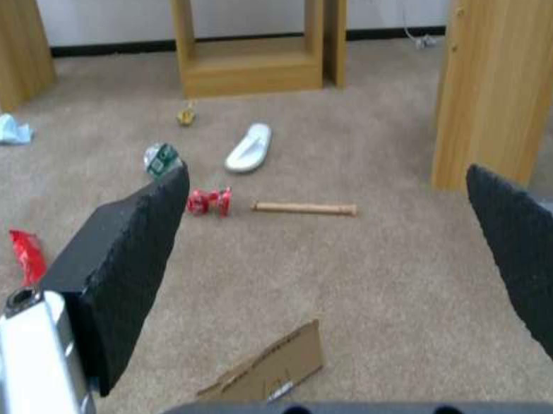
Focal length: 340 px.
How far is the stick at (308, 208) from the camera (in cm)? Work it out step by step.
Real size ~ 26.4 cm
Edges: (251, 206), (356, 210)
Apparent size = sqrt((356 - 251)**2 + (210 - 206)**2) = 105 px
Depth = focal length * real size / apparent size = 340 * 26.4 / 105 = 85.5 cm
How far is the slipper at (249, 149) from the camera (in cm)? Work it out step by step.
Real size ~ 8.9 cm
Edges: (240, 142), (263, 159)
Apparent size = sqrt((263 - 240)**2 + (159 - 142)**2) = 29 px
Depth = focal length * real size / apparent size = 340 * 8.9 / 29 = 104.3 cm
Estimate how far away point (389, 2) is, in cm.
199.9
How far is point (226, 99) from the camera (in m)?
1.389
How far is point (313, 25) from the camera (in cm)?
143.0
